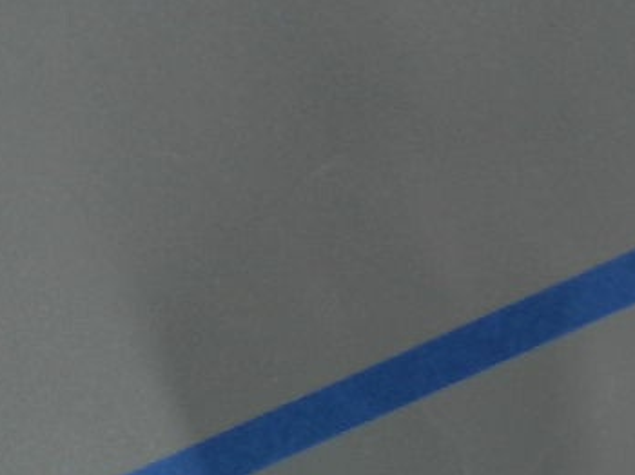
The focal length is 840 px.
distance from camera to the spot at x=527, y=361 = 163 millimeters
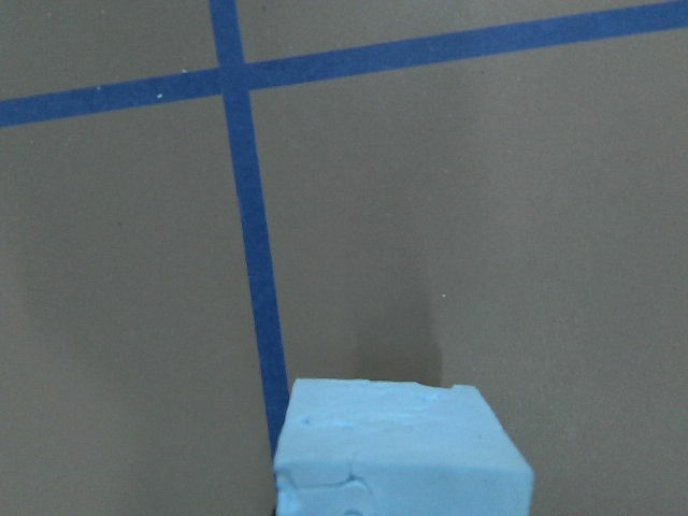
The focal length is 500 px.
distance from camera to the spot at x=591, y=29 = 181 millimeters
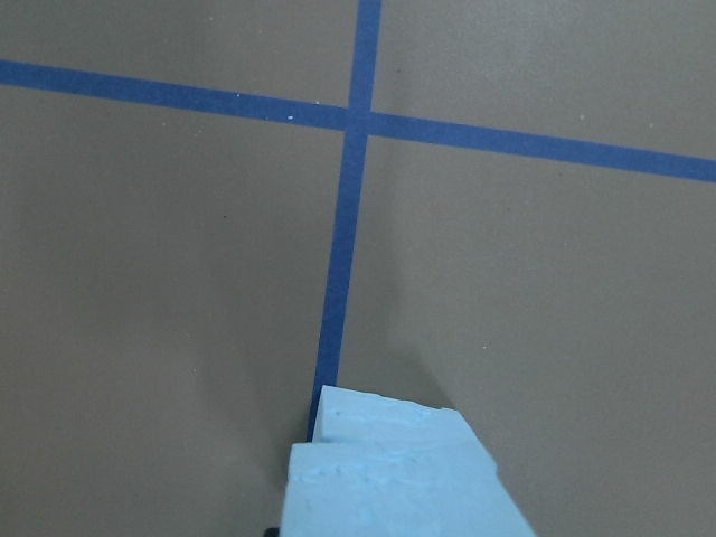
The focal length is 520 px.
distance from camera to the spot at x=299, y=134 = 223 millimeters
